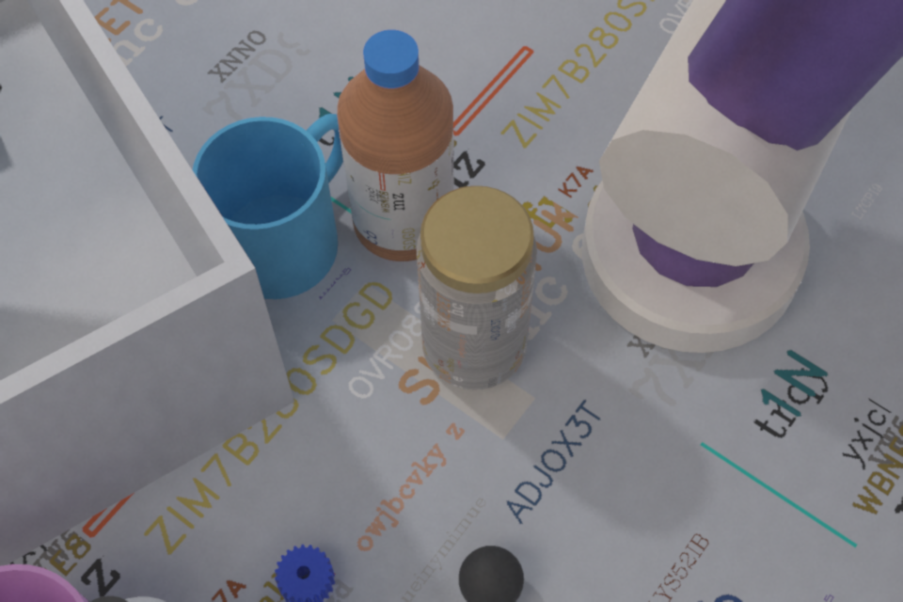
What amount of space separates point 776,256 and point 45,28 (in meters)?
0.530

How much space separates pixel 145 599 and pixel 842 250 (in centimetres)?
49.4

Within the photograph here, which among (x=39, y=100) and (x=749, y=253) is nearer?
(x=749, y=253)

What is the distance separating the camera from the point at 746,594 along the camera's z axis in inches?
28.40

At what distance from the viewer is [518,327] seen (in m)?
0.723

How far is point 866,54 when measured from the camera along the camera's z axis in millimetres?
553

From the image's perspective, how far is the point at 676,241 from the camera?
704mm

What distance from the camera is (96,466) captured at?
69.8cm

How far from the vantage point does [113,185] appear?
2.780ft

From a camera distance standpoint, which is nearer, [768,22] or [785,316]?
[768,22]

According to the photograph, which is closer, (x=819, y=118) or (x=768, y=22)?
(x=768, y=22)

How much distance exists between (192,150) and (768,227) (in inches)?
15.99

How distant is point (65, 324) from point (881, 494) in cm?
51.1

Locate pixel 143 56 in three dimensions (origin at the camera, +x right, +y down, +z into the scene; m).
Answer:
(-0.219, -0.174, 0.901)

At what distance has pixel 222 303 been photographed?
2.087ft

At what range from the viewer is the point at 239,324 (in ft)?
2.174

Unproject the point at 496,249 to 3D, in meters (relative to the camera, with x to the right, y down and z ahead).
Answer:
(0.023, -0.027, 0.665)
